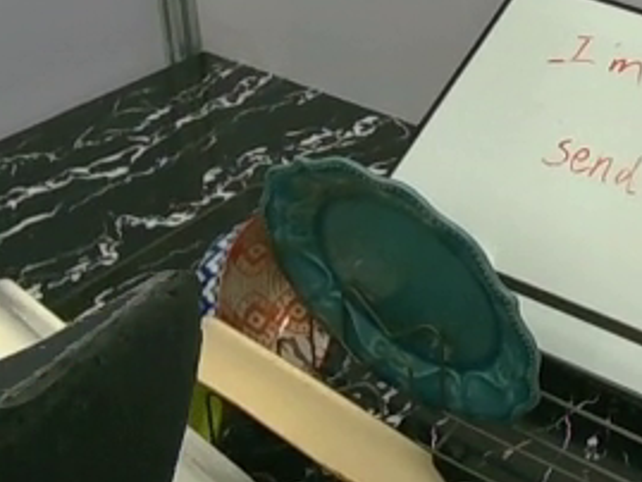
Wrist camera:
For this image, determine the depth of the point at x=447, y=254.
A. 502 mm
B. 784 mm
A
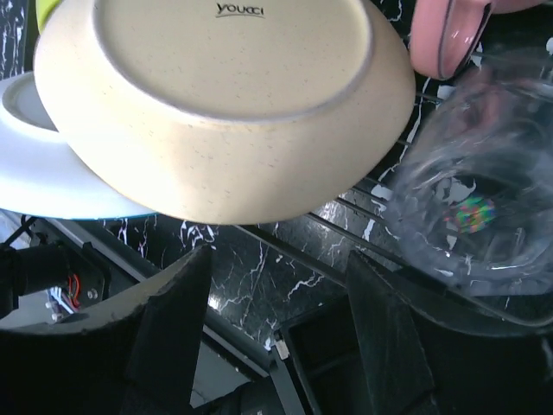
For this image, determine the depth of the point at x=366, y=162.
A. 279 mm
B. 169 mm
B
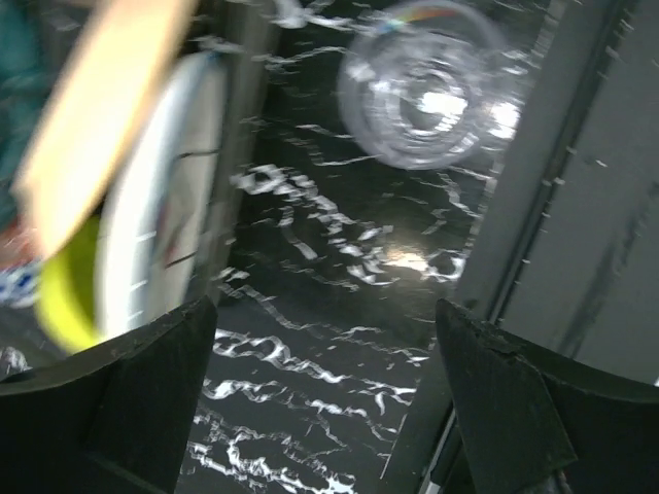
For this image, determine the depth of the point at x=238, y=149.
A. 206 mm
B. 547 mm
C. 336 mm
C
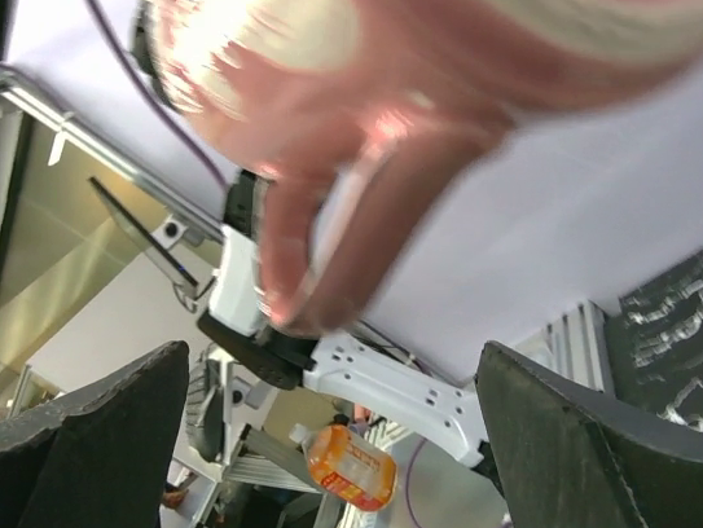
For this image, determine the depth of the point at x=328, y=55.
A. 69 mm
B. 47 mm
A
